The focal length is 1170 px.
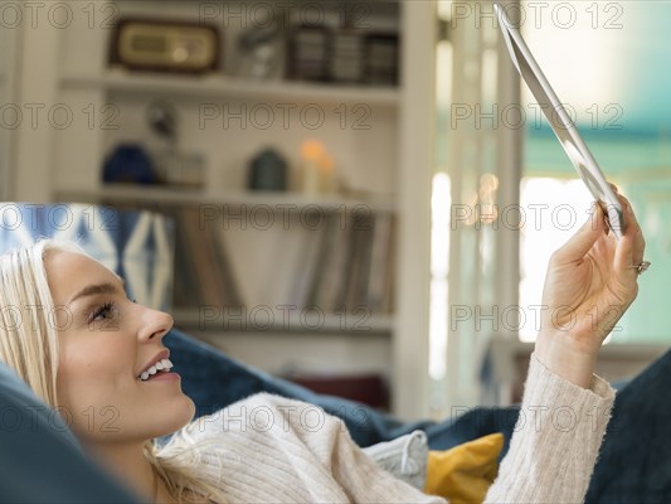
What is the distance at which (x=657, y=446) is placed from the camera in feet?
5.23

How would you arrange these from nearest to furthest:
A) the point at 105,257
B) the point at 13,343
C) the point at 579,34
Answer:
the point at 13,343 → the point at 105,257 → the point at 579,34

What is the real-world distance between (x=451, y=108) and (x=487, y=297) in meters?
0.75

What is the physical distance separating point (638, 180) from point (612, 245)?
2303mm

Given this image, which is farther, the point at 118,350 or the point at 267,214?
the point at 267,214

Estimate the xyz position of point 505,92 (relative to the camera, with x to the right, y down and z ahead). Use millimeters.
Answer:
(542, -508, 3731)

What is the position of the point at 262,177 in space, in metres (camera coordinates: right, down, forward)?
(-0.24, -0.24, 3.80)

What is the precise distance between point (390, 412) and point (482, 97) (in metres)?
1.08

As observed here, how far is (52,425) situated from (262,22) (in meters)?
3.37

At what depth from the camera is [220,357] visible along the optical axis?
167cm

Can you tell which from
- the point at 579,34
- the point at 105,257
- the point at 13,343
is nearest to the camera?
the point at 13,343

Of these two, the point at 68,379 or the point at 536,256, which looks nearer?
the point at 68,379

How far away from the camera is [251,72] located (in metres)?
3.85

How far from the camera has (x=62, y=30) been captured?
3.73 metres

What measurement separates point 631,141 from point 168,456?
2.46 m

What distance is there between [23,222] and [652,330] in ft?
6.60

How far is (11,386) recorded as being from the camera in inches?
23.3

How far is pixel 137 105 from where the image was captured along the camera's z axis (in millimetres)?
3889

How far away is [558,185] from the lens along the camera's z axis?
12.1 ft

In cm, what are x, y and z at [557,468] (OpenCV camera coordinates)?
(24, 23, 124)

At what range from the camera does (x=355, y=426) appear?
1.66 m

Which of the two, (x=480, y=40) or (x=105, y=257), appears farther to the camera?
(x=480, y=40)

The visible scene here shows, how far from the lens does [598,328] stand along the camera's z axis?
47.1 inches
